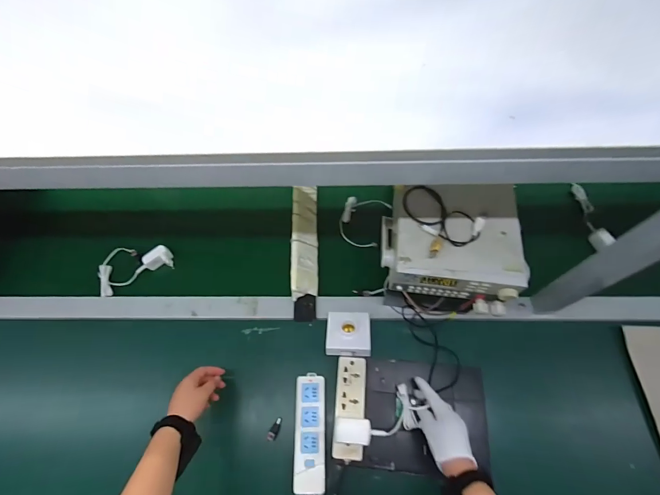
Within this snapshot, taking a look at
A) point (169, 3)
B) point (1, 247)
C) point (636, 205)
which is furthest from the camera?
point (1, 247)

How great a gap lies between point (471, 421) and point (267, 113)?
691mm

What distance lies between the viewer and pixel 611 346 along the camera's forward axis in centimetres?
65.3

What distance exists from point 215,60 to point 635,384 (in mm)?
1000

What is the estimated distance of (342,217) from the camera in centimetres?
85.9

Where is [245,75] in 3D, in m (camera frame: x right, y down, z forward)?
(-0.161, -0.327, 0.649)

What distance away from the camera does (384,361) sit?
0.675 meters

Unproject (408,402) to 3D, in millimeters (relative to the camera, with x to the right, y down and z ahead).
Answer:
(145, 287, 630)

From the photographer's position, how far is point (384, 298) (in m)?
0.743

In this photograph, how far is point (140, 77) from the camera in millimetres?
673

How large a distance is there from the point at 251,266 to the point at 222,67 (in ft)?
1.466

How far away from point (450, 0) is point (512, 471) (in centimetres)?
93.9

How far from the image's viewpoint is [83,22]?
23.52 inches

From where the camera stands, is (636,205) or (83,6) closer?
(83,6)

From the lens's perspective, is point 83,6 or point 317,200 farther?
point 317,200

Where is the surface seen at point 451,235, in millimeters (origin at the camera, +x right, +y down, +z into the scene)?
(205, -21, 574)

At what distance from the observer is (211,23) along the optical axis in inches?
23.51

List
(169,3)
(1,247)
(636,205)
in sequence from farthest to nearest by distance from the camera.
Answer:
(1,247) > (636,205) > (169,3)

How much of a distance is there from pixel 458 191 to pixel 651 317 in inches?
34.18

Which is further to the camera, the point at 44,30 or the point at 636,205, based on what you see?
the point at 636,205

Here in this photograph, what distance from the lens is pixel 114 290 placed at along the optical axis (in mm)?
798

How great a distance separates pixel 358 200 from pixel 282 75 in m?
0.356

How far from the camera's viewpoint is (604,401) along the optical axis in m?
0.634
